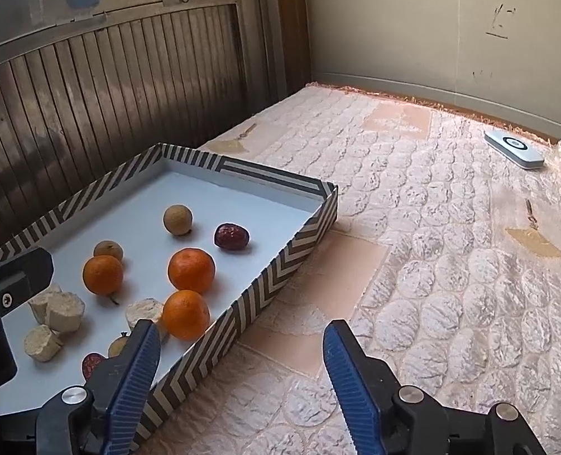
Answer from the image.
Query: The spot at pixel (96, 185) from the spot at pixel (450, 453), distance in millimetres? Answer in a sentence.
Result: The vector from the spot at pixel (96, 185) to the spot at pixel (450, 453) has a length of 360 mm.
Query: Compute the depth of the spot at pixel (206, 300) in camera coordinates. In millimetres, please. Answer in a sentence.
Result: Looking through the camera, the spot at pixel (206, 300) is about 237 mm away.
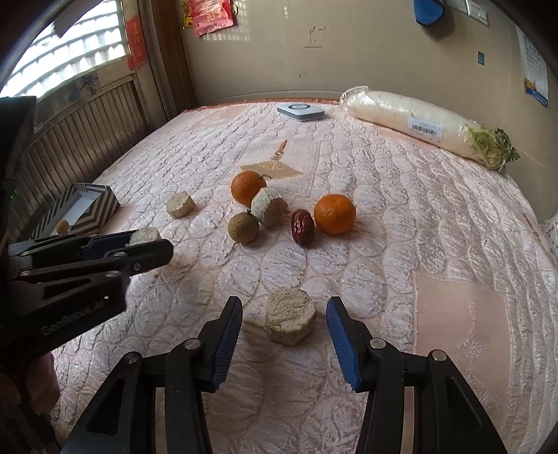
Query: The spot at pixel (110, 169) from the spot at pixel (234, 106), distance in millimetres? Answer in a sentence.
Result: The vector from the spot at pixel (110, 169) to the spot at pixel (234, 106) has a length of 341 mm.
Query: Compute the depth of the spot at pixel (234, 106) in camera coordinates. In millimetres, please. Answer in a sentence.
Result: Looking through the camera, the spot at pixel (234, 106) is about 453 mm away.
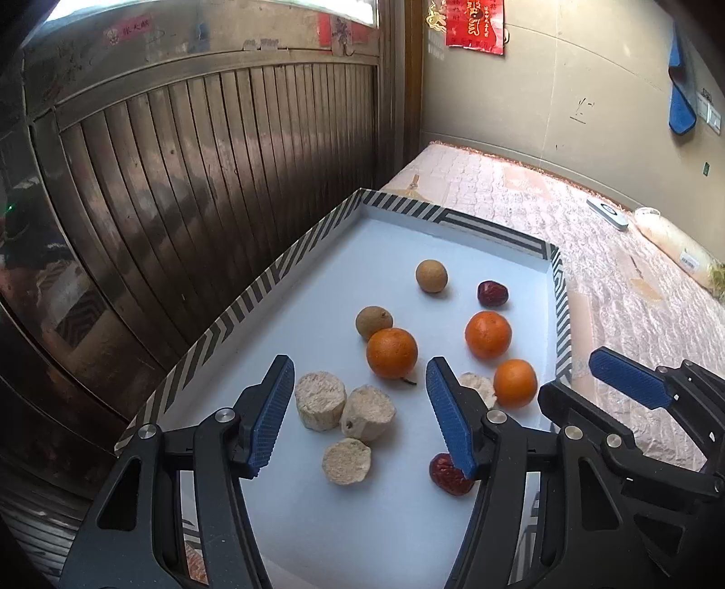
Query: The spot at pixel (515, 144) from the spot at pixel (520, 222), distance in millimetres? Answer in a sentence.
Result: The vector from the spot at pixel (515, 144) to the spot at pixel (520, 222) has a length of 508 mm.
Query: Compute the depth of the spot at pixel (230, 168) in camera coordinates. In millimetres, please. Answer in a sentence.
Result: Looking through the camera, the spot at pixel (230, 168) is about 263 mm away.
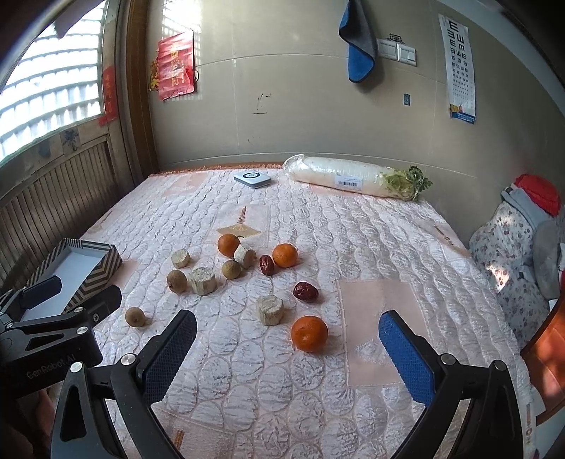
Query: The spot at pixel (209, 284) from the spot at pixel (384, 110), distance in millimetres? Answer in a sentence.
Result: The vector from the spot at pixel (209, 284) to the spot at pixel (384, 110) has a length of 836 mm.
Query: Compute the depth of the spot at pixel (419, 260) in camera coordinates. In millimetres, please. Answer in a sentence.
Result: Looking through the camera, the spot at pixel (419, 260) is about 286 mm away.
